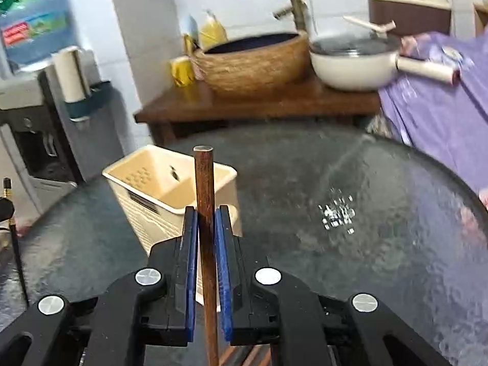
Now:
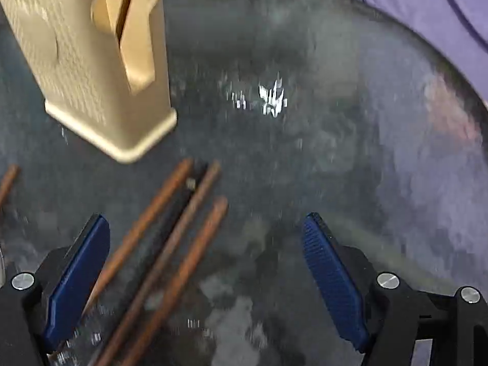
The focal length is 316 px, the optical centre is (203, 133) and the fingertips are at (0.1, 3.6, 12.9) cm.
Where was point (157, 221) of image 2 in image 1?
[235, 353]
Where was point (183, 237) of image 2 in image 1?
[254, 360]
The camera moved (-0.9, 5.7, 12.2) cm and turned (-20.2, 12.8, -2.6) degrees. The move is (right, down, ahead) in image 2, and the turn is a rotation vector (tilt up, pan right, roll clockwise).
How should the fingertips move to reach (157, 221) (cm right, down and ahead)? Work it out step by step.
Match in image 1: (235, 353)
Lens distortion: too large to triangulate
Estimated depth ~ 19.6 cm
Right of the camera ~ -3.0 cm
Down from the camera ~ 5.6 cm
From the fingertips = (right, down, depth) - fingertips = (-3.0, 5.6, 19.6) - (0.1, 3.6, 12.9) = (-3.1, 2.0, 6.7) cm
Between the fingers? no
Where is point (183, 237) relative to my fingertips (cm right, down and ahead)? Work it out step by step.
Match in image 1: (254, 360)
Lens distortion: too large to triangulate
Estimated depth ~ 18.7 cm
Right of the camera ~ -1.3 cm
Down from the camera ~ 6.4 cm
From the fingertips = (right, down, depth) - fingertips = (-1.3, 6.4, 18.7) - (0.1, 3.6, 12.9) = (-1.4, 2.8, 5.8) cm
Between the fingers? no
